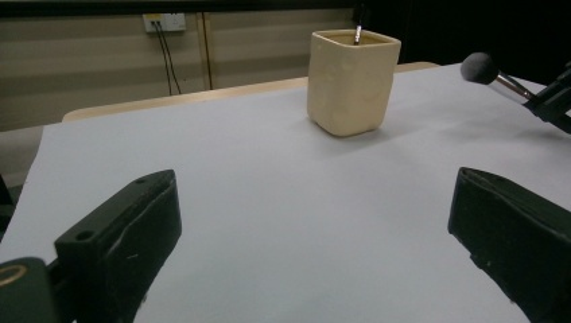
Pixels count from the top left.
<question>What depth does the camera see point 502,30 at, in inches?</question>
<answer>40.8</answer>
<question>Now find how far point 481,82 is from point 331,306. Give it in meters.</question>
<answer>0.322</answer>
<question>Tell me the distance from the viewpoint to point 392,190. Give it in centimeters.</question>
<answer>27.4</answer>
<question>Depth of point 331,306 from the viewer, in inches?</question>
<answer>7.0</answer>
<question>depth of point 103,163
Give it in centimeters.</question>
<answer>30.0</answer>
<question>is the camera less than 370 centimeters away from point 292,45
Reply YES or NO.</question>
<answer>YES.</answer>
